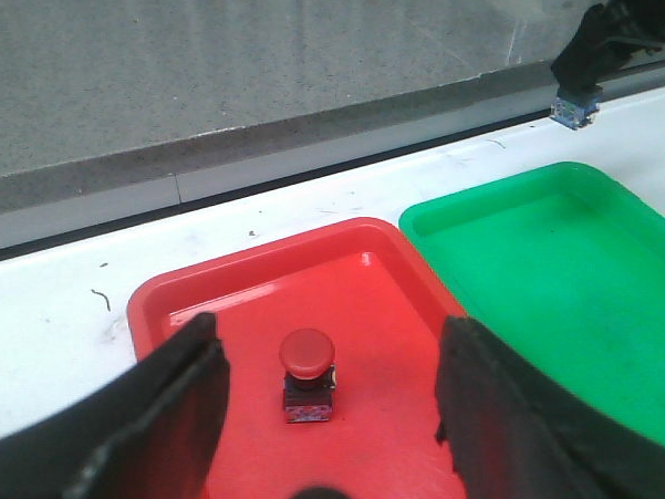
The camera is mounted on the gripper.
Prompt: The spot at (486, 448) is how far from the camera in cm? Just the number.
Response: 9.3

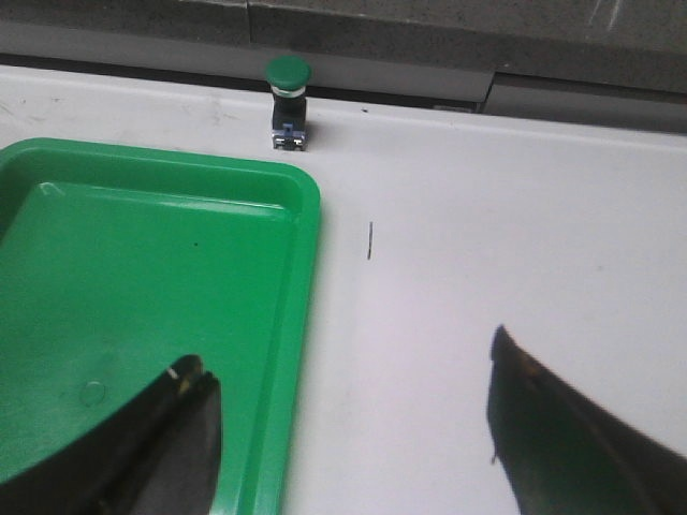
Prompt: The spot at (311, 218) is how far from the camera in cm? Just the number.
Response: 41.0

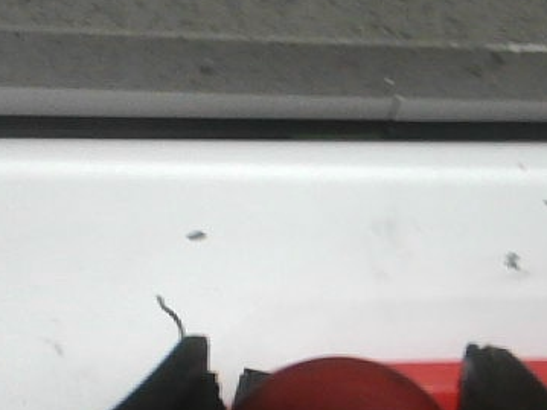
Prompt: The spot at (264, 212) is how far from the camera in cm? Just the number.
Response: 34.5

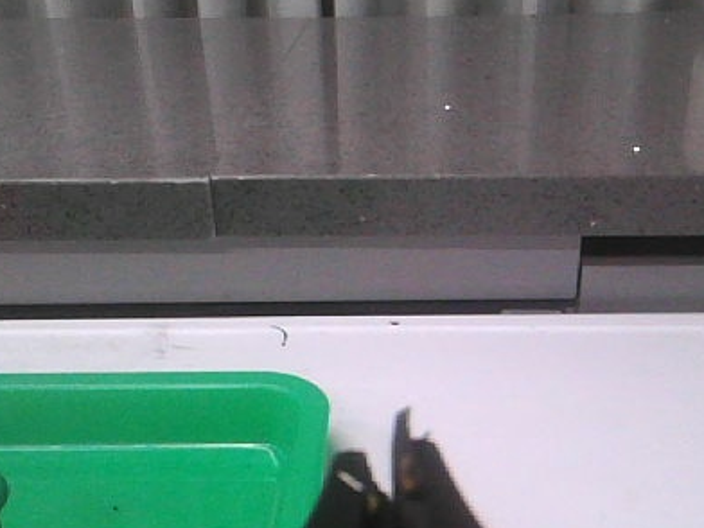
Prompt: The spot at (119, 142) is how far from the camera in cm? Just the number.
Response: 60.3

